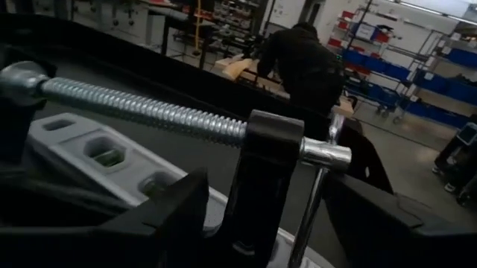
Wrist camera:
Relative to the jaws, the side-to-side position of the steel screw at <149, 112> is 45 millimetres to the left.
